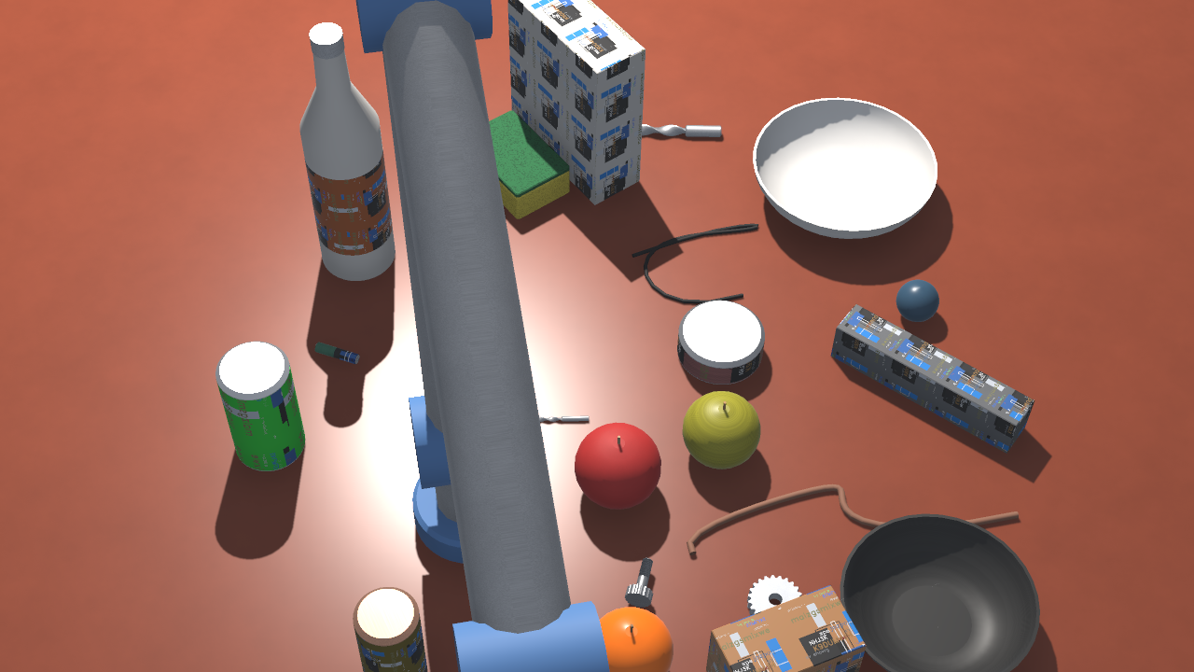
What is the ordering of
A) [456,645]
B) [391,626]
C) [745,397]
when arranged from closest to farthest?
[456,645], [391,626], [745,397]

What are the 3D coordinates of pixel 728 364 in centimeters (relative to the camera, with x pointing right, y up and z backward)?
(12.7, -2.8, -163.0)

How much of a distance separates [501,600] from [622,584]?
0.512 metres

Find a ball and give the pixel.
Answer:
(917, 301)

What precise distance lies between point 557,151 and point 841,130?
314 mm

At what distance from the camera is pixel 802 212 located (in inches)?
70.58

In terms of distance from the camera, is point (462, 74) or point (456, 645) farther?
point (462, 74)

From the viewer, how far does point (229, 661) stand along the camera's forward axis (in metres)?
1.465

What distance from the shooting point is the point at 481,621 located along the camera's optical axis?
3.354 feet

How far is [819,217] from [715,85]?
0.753 ft

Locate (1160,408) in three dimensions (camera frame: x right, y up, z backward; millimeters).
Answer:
(550, -71, -1646)

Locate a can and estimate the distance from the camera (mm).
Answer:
[261,405], 1502 mm

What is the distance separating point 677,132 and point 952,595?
621 mm

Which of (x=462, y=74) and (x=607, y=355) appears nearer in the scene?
(x=462, y=74)

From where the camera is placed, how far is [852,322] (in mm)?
1648

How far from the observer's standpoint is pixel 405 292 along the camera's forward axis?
172.4 centimetres

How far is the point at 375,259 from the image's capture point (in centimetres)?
171.7

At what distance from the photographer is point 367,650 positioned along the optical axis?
1.346 meters

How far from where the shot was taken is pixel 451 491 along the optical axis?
4.844ft
